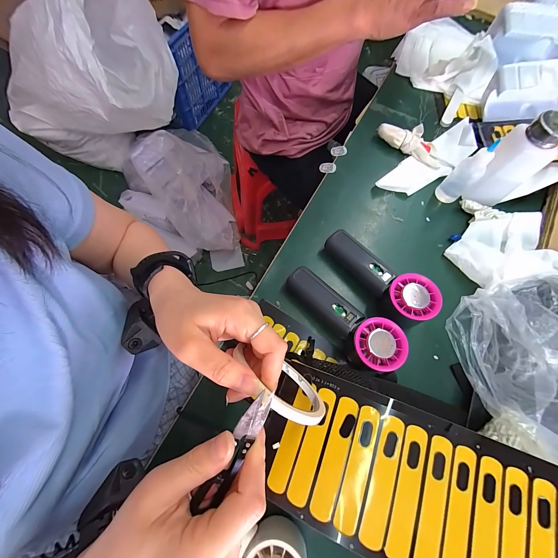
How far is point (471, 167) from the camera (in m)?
0.347
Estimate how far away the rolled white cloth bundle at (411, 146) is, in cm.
41.9
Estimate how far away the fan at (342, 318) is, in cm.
30.7
